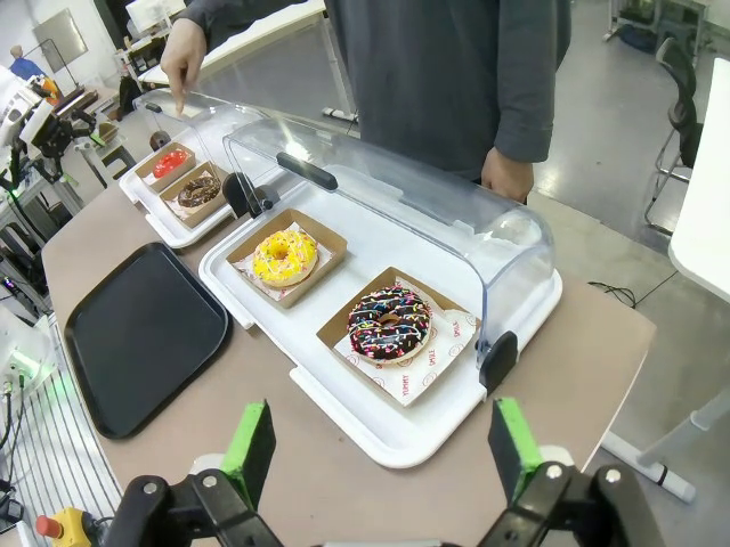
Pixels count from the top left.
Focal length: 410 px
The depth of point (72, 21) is 329.0 centimetres.
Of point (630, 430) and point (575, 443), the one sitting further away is point (630, 430).
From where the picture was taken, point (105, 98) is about 183.6 centimetres away.
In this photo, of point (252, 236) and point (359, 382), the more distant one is point (252, 236).
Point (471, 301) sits 48.1 centimetres from the camera.
